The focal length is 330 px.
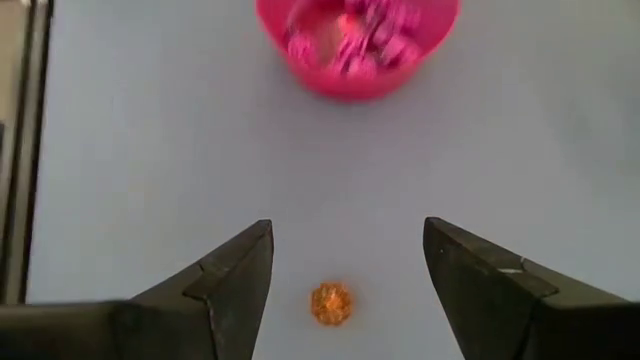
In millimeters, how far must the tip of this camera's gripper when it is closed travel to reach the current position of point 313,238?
91

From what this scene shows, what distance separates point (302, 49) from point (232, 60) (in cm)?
5.4

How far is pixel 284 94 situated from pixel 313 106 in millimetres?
22

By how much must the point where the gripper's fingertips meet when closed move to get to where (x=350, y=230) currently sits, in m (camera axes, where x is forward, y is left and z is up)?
(0.088, -0.009, -0.013)

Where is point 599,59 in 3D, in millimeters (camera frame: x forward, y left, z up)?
(223, -195, 83)

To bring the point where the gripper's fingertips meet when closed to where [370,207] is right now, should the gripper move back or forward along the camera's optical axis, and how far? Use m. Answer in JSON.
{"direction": "forward", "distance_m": 0.092}

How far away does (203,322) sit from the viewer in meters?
0.052

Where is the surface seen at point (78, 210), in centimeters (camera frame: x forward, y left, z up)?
(20.8, 15.5, -2.0)

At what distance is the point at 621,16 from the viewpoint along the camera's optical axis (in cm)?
23.2

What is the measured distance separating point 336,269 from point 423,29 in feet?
0.549

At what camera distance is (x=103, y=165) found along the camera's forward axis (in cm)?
21.6

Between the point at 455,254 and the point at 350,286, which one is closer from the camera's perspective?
the point at 455,254

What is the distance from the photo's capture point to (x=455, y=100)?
219mm

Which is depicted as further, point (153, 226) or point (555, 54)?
point (555, 54)

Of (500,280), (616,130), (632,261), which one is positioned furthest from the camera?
(616,130)

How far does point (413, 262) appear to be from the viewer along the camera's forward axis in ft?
0.627

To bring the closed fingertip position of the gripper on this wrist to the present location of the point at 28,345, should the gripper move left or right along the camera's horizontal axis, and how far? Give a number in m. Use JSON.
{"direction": "left", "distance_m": 0.043}

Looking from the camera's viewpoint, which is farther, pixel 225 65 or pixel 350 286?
pixel 225 65

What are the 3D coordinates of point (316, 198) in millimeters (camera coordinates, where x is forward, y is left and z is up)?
(204, 1, -12)

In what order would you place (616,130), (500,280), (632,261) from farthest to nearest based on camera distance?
(616,130) > (632,261) > (500,280)

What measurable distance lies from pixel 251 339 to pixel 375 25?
0.687 ft

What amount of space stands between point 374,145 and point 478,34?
0.116 meters

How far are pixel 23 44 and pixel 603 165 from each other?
420mm

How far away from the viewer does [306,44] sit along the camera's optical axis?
0.720 feet

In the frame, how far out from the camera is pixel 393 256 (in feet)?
0.632

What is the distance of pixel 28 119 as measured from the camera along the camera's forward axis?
0.229 meters

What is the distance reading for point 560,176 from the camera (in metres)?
0.202
